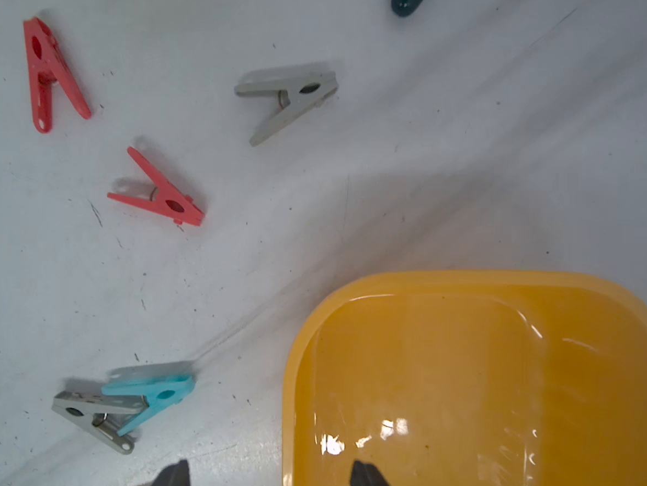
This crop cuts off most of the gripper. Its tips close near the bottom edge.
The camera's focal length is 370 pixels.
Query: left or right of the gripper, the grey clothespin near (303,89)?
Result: right
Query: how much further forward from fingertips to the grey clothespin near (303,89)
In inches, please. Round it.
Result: 6 inches
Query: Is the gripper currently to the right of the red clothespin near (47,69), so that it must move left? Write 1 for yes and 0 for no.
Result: 1
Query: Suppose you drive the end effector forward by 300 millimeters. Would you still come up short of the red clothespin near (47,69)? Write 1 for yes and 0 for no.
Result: 0
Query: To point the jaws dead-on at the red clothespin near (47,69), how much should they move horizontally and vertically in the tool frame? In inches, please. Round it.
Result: left 5 inches and up 4 inches
